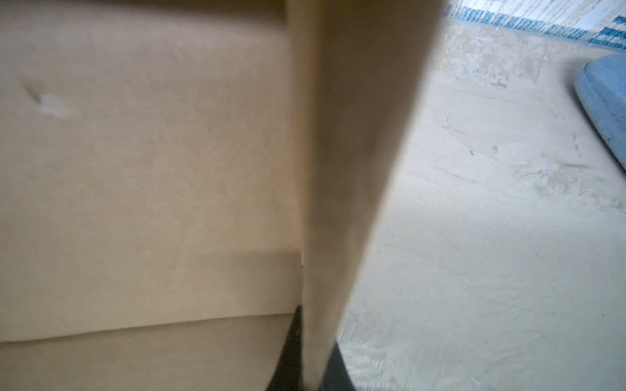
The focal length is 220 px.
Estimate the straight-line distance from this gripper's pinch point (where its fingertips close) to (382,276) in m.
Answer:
0.08

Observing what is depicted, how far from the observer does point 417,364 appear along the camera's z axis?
143 mm

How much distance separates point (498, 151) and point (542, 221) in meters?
0.07

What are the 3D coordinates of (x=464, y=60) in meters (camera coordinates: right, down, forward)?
(0.166, -0.132, 0.235)

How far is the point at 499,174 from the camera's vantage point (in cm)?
19.4

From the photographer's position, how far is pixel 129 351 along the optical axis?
0.450 feet

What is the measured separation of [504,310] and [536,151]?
0.14 m

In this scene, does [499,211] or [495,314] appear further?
[499,211]

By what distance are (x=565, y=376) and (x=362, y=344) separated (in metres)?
0.14

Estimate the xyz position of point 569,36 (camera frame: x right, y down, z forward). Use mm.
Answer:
(344, -194, 291)

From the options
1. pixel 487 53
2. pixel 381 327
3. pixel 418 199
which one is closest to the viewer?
pixel 381 327

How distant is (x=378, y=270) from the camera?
0.522 ft

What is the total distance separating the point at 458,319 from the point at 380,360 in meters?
0.06

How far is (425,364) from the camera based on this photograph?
144 mm

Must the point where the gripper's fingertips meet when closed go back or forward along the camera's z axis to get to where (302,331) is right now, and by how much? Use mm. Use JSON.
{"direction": "back", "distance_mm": 18}

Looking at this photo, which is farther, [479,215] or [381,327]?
[479,215]

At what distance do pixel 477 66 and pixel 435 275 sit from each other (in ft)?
0.70

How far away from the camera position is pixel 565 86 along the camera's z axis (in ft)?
0.78

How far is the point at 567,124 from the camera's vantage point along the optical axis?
0.22 m

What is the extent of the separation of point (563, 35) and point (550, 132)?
18.8cm

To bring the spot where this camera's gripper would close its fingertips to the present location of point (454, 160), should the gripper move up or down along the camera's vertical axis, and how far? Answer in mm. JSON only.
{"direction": "up", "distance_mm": 77}

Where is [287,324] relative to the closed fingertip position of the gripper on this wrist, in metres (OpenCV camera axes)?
(-0.014, 0.034, 0.057)

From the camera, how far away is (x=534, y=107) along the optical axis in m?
0.22

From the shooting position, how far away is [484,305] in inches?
6.23

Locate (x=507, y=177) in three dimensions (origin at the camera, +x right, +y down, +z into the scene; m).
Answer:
(0.175, -0.013, 0.194)

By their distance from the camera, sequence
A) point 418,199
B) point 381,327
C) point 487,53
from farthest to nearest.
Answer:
point 487,53, point 418,199, point 381,327
